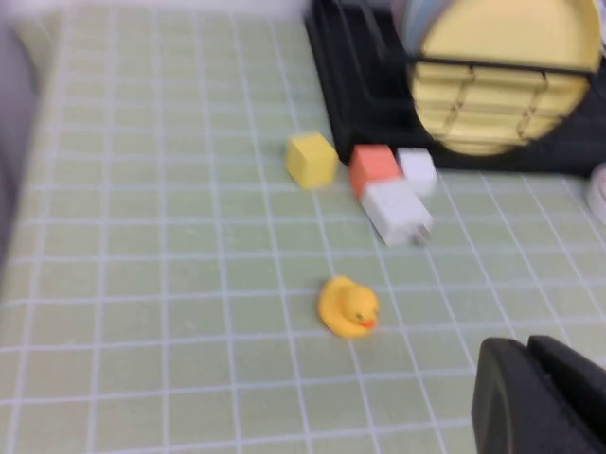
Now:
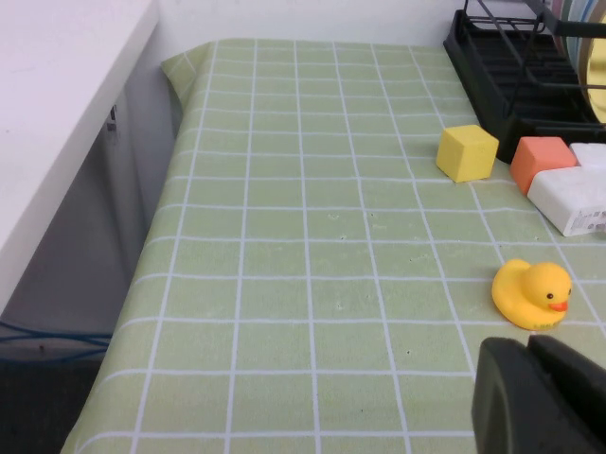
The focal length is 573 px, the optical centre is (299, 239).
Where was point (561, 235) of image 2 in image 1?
[383, 243]
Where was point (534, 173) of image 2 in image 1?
[365, 185]
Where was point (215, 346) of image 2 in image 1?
[77, 375]
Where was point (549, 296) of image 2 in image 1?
[358, 316]
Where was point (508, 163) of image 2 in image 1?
[348, 166]
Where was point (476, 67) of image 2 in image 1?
[329, 60]
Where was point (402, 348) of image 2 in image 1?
[243, 363]
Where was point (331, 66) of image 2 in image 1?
[193, 44]
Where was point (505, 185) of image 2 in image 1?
[344, 190]
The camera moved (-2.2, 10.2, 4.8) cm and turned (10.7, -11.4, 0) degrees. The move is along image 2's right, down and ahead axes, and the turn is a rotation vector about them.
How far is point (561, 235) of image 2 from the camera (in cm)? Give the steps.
Match in image 1: (383, 243)
Lens distortion: small
With the camera's turn undone = (383, 243) rotated by (-10.7, 11.4, 0) degrees = (508, 355)
Disparity in y = 355 - 235 = 120 px
Pixels from centre = 355 - 239 = 116 px
Depth = (focal length · move down - pixels from centre · move ahead) / disparity = (573 · 10.2 - 116 · 4.8) / 120 = (5844.6 - 556.8) / 120 = 5287.8 / 120 = 44.1 cm
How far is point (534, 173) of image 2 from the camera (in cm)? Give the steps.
Match in image 1: (365, 185)
Lens distortion: small
With the camera's turn undone = (365, 185) rotated by (-10.7, 11.4, 0) degrees = (485, 293)
Disparity in y = 293 - 173 = 120 px
Pixels from centre = 293 - 239 = 54 px
Depth = (focal length · move down - pixels from centre · move ahead) / disparity = (573 · 10.2 - 54 · 4.8) / 120 = (5844.6 - 259.2) / 120 = 5585.4 / 120 = 46.5 cm
